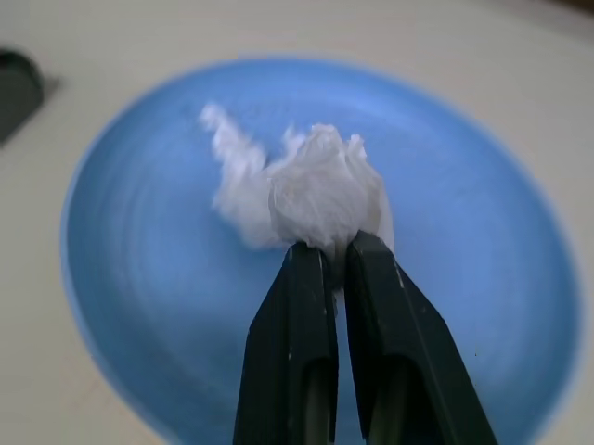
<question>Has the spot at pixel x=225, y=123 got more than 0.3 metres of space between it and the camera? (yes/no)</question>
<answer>no</answer>
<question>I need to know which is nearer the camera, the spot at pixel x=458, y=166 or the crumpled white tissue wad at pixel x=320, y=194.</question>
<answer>The crumpled white tissue wad at pixel x=320, y=194 is closest.</answer>
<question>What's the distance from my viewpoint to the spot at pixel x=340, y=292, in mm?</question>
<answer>It's roughly 85 millimetres from the lens.</answer>
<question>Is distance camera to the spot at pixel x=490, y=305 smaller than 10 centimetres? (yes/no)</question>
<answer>no</answer>
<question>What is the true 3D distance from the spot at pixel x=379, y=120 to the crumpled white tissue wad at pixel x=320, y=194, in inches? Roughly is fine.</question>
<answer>About 6 inches.</answer>
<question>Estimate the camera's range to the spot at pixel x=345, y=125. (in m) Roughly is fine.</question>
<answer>0.21 metres, roughly.</answer>
